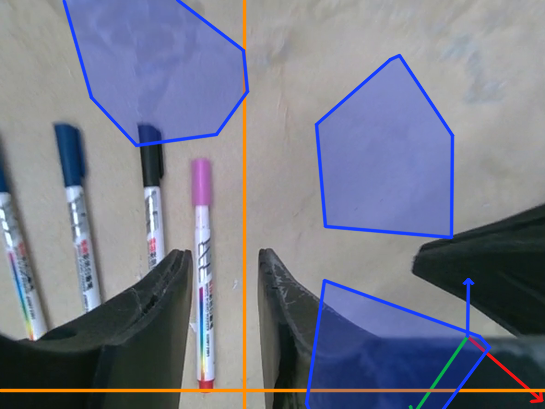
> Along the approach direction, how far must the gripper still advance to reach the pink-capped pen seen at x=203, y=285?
43 mm
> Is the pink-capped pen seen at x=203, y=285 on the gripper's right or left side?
left
